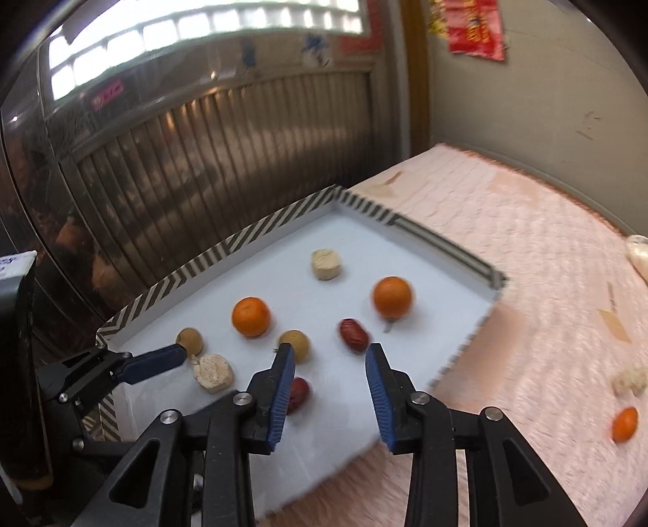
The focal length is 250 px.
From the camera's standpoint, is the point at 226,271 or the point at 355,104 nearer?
the point at 226,271

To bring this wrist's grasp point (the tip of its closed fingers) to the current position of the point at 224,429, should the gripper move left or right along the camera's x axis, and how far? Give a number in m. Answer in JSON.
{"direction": "left", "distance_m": 0.030}

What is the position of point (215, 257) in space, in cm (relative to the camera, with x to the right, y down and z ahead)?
(-11.4, -3.2, 24.0)

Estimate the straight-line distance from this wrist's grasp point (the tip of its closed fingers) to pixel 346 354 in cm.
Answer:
5.3

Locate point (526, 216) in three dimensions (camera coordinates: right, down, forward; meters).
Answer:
(0.303, -0.108, 0.274)

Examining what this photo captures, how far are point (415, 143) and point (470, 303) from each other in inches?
24.47

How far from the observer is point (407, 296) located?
0.174 meters

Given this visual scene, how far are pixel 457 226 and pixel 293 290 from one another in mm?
210

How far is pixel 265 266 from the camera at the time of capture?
254 mm

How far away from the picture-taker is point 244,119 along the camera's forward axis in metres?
0.316

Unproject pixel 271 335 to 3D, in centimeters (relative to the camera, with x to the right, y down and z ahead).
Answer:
(-4.4, 3.9, 19.8)

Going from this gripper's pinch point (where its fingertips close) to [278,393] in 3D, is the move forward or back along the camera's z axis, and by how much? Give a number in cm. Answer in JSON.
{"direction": "back", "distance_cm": 4.7}

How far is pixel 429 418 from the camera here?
0.217 feet

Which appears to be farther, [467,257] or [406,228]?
[406,228]

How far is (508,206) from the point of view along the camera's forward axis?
0.964 feet

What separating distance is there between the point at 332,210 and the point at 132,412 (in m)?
0.319

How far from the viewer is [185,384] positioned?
0.567ft

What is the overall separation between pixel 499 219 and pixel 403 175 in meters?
0.179

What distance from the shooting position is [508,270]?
0.692ft

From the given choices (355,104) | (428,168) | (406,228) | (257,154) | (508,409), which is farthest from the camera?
(355,104)

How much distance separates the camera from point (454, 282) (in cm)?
20.8

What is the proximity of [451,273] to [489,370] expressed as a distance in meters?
0.095

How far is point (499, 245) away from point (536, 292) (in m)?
0.076

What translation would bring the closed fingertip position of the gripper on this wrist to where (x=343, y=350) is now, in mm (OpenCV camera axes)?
(12, 10, 52)

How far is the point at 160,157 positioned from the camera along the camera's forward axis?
10.09 inches

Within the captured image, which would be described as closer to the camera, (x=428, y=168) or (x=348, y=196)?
(x=348, y=196)

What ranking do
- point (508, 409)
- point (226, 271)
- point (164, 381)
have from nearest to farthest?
point (508, 409) < point (164, 381) < point (226, 271)
